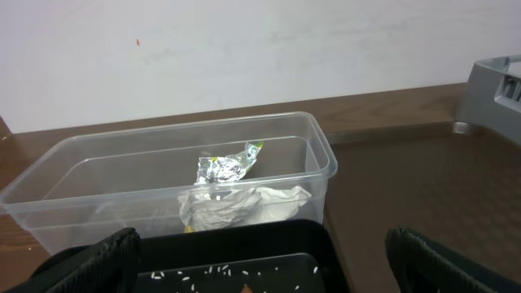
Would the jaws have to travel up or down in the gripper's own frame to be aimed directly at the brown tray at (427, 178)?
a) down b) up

a) down

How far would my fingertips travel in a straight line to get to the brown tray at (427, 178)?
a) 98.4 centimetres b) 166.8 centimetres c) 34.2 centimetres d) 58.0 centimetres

c) 34.2 centimetres

